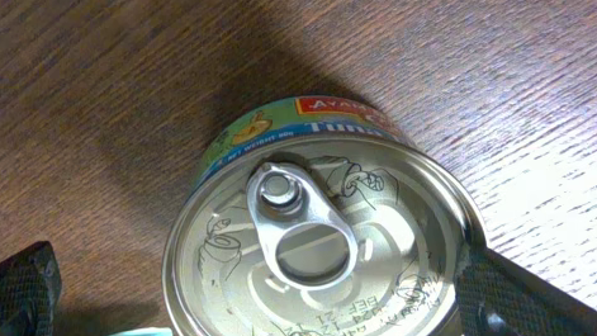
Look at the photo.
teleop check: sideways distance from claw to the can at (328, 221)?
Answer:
The side-to-side move that centers the gripper on the can at (328, 221) is 0.016 metres to the right.
